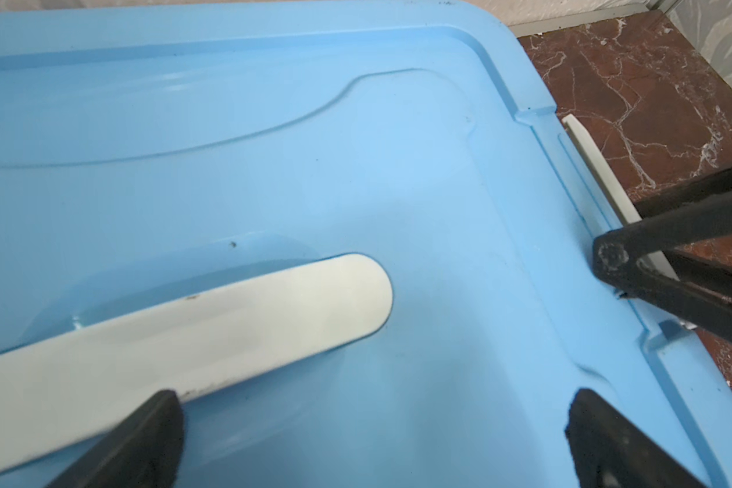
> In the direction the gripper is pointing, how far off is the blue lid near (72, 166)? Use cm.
About 5.1cm, forward only.
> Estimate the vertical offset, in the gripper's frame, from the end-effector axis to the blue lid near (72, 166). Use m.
Move the gripper 0.040m up.
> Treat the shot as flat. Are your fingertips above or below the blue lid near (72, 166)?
In the shot, the fingertips are below the blue lid near (72, 166).
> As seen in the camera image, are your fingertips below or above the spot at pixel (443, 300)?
In the camera image, the fingertips are below the spot at pixel (443, 300).
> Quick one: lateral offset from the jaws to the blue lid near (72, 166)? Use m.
I'd say 0.092m left.
